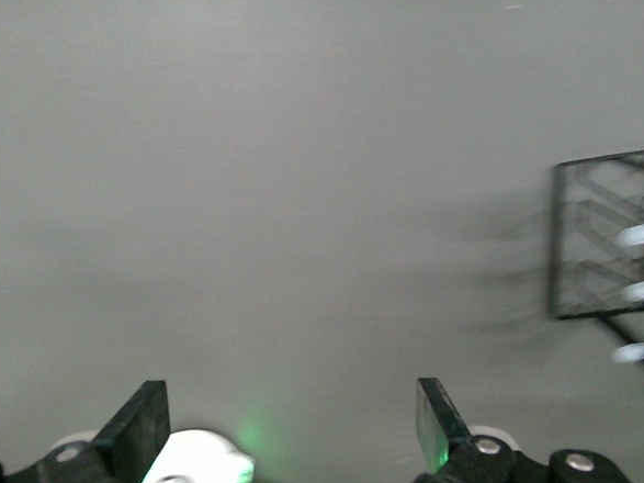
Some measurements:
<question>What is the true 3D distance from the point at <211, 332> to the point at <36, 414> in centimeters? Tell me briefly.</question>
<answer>38.7 cm or so.</answer>
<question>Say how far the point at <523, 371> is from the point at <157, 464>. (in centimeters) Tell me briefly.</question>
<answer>Around 60.0 cm.</answer>
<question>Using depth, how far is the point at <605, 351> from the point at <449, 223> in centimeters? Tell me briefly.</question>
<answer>That's roughly 31.1 cm.</answer>
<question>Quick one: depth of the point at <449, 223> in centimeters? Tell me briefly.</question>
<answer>Depth: 57.9 cm.</answer>
